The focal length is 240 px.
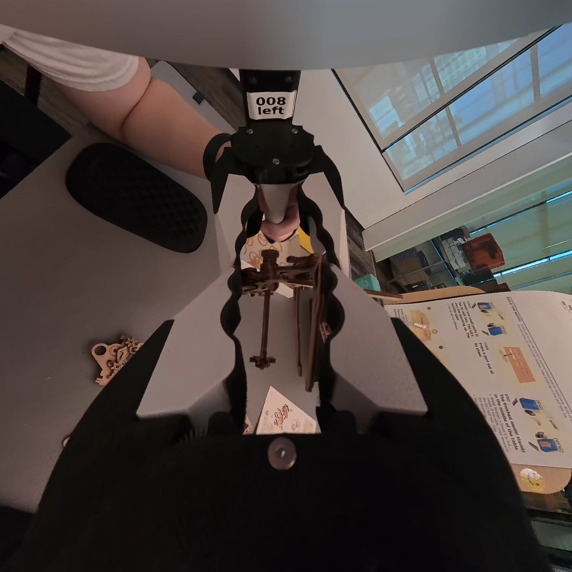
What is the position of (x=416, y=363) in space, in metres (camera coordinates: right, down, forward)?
(0.040, 0.024, 0.074)

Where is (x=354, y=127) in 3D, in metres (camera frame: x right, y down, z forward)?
(0.747, -1.715, 2.599)

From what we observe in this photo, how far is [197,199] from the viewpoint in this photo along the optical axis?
0.427 m

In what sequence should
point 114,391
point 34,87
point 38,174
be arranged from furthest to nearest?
point 34,87
point 38,174
point 114,391

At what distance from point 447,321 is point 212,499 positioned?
0.560 meters

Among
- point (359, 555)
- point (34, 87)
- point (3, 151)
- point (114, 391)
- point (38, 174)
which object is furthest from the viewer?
point (34, 87)

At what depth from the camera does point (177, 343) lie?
0.081m

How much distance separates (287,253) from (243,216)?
16.77 inches

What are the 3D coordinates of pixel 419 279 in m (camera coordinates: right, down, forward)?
(2.067, -0.099, 3.712)

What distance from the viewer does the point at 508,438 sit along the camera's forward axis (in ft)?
1.194

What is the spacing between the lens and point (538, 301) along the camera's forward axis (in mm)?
451

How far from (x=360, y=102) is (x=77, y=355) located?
10.262ft

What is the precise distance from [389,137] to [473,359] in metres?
3.057

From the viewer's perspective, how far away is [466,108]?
2491 mm

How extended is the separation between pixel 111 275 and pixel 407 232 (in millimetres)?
3796

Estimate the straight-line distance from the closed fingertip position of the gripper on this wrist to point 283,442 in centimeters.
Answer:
11.1

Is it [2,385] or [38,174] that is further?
[38,174]

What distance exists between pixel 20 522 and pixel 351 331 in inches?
11.60

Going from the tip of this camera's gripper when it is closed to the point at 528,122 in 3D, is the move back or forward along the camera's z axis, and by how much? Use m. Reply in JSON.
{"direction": "forward", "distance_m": 2.366}

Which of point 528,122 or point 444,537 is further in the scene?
point 528,122

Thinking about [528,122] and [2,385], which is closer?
[2,385]

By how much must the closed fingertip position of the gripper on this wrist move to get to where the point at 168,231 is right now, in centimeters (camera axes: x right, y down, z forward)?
(-17.6, -6.9, 20.9)

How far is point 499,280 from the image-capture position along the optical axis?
4526 millimetres

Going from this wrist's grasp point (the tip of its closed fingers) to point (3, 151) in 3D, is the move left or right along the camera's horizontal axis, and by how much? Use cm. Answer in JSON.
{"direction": "left", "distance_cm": 46.9}

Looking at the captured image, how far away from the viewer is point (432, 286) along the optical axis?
4033 mm

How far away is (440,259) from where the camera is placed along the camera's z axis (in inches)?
145.12

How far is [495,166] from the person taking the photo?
9.076 feet
